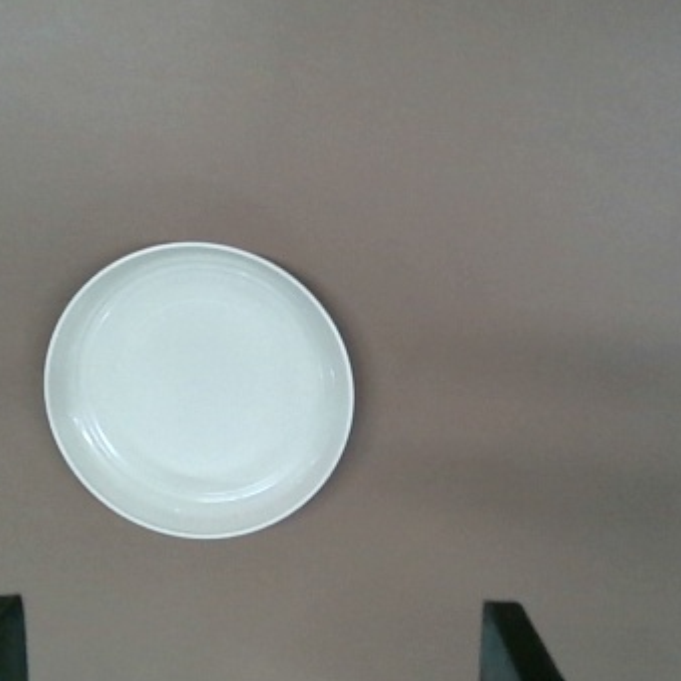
Checking alignment with the beige plate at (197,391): does the arm go left or right? Left.
Give the along-axis distance from the fingertip plane to the beige plate. Approximately 35.3 cm.
